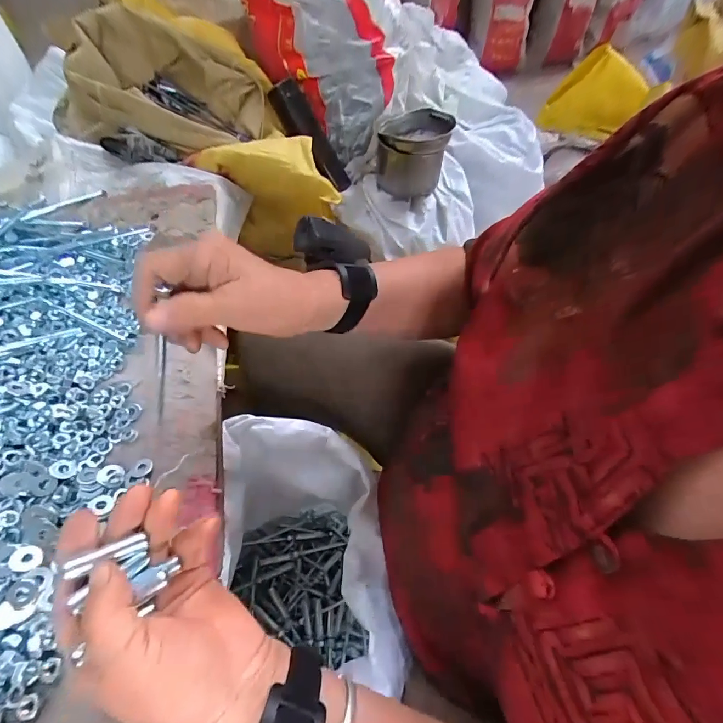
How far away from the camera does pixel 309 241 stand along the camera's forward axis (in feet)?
1.11

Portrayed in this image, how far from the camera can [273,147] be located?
1.959 ft

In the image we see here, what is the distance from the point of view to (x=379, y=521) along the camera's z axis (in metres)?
0.43

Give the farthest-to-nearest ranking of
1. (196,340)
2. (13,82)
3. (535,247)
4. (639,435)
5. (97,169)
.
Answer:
1. (13,82)
2. (97,169)
3. (196,340)
4. (535,247)
5. (639,435)

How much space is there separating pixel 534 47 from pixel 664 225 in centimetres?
263.6

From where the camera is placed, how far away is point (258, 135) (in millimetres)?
774

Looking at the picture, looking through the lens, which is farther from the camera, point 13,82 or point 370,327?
point 13,82

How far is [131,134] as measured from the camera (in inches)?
23.43

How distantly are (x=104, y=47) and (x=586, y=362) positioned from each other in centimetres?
88.0

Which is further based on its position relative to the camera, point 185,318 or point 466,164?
point 466,164

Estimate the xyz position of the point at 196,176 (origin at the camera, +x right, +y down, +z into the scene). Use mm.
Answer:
(-238, -266, 582)

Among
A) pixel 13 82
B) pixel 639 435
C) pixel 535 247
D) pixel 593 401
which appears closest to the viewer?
pixel 639 435

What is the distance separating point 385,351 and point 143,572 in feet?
1.11

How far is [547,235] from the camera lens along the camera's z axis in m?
0.25

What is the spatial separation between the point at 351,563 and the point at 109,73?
2.654 feet

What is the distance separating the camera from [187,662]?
0.22 m

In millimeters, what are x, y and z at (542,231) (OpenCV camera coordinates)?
(113, -81, 252)

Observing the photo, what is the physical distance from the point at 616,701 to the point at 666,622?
0.135ft

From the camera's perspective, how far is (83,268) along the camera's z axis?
1.558 ft

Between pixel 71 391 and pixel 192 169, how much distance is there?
371 millimetres

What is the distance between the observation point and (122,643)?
0.21 meters

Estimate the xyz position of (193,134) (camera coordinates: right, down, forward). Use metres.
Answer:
(-0.272, -0.368, 0.657)

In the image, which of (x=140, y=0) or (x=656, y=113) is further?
(x=140, y=0)
